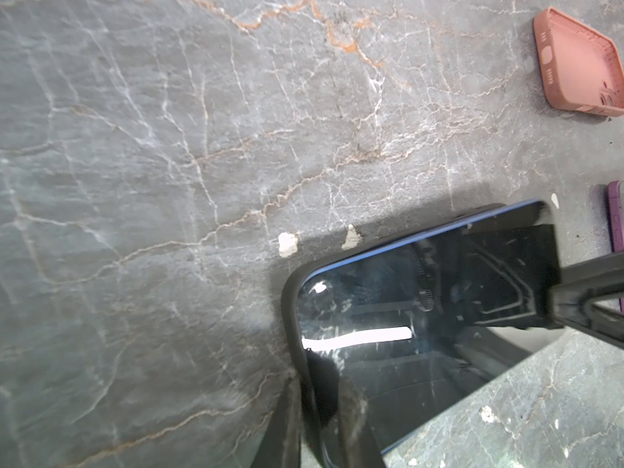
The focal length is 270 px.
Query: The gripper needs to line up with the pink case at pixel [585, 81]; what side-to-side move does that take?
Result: right: 24.9 centimetres
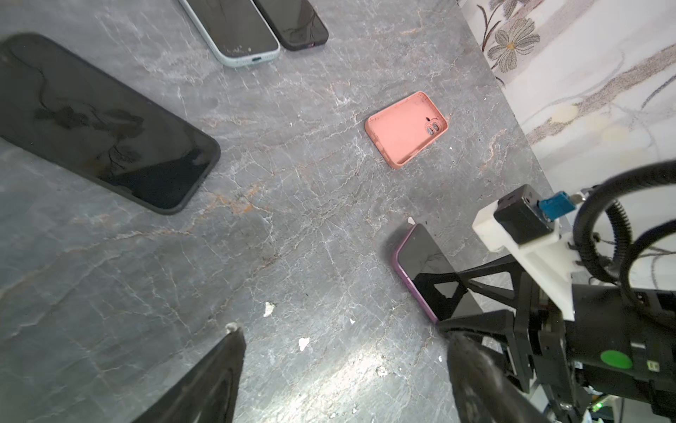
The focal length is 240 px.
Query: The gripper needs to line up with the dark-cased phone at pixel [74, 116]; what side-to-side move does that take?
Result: left: 19.9 centimetres
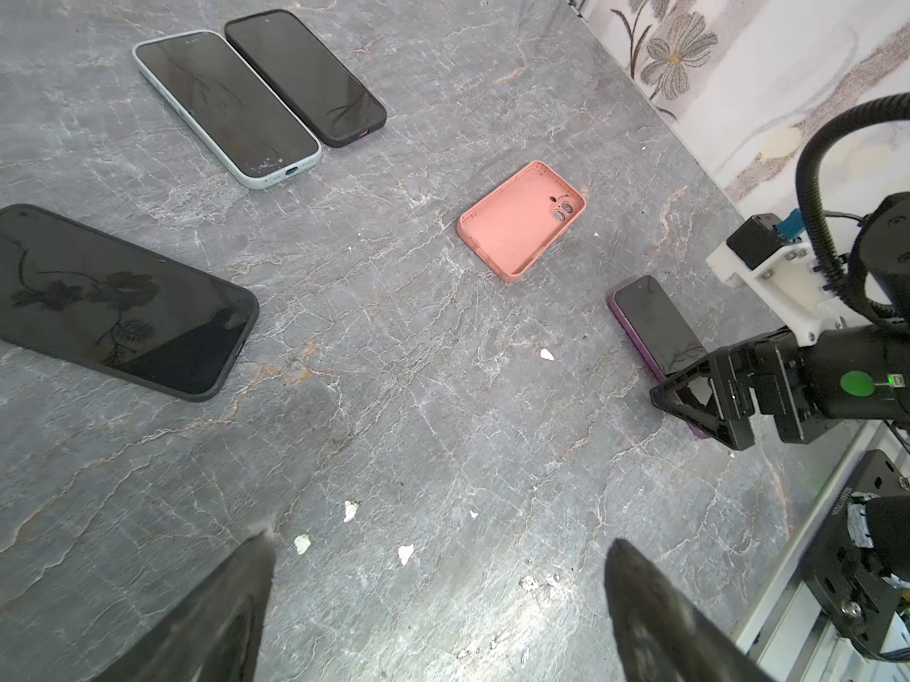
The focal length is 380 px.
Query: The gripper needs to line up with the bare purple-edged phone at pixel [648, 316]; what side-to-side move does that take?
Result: right: 20.6 centimetres
